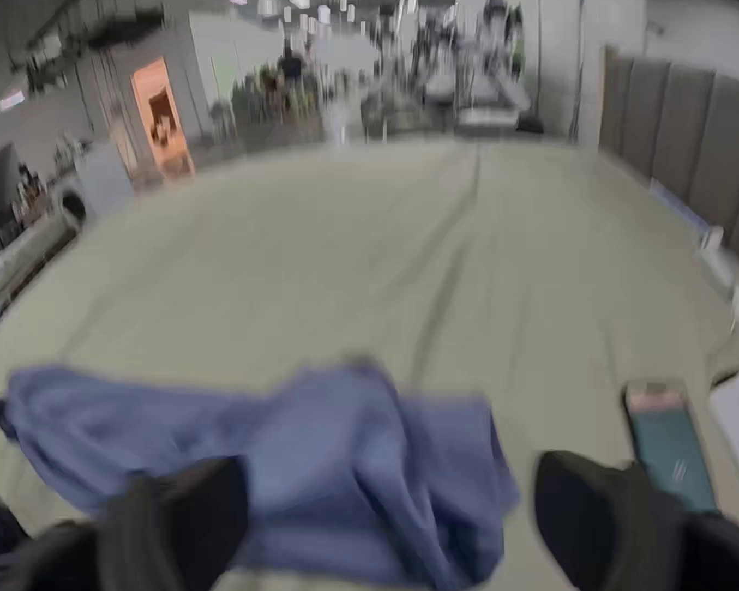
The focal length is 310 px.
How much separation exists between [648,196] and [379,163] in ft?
2.107

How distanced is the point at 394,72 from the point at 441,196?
3686mm

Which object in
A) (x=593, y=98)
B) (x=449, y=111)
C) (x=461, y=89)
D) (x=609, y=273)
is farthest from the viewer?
(x=449, y=111)

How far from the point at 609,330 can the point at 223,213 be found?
70.2 centimetres

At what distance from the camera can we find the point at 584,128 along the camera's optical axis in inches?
90.89

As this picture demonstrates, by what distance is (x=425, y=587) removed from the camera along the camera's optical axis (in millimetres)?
124

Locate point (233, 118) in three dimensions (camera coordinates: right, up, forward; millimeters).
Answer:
(-3082, 4036, 5921)

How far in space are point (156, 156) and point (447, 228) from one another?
882.9cm

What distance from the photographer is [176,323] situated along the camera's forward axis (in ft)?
1.157

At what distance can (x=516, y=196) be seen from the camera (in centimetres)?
49.3

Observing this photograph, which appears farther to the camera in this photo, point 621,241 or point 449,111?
point 449,111

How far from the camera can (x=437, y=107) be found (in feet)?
13.828

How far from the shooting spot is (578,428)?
0.188 meters

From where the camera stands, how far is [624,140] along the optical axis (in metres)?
0.635

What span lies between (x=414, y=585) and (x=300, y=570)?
71mm

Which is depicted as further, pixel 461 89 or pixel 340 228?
pixel 461 89

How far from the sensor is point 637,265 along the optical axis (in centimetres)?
31.8

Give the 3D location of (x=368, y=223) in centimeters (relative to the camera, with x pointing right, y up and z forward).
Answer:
(-0.1, 11.1, 46.9)

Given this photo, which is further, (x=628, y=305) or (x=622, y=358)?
(x=628, y=305)

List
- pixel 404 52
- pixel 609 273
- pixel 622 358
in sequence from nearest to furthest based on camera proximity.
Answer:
pixel 622 358 < pixel 609 273 < pixel 404 52

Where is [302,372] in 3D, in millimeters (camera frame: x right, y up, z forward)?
(-61, -69, 272)

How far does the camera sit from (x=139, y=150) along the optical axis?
6.004 metres

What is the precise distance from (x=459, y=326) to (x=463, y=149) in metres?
0.651
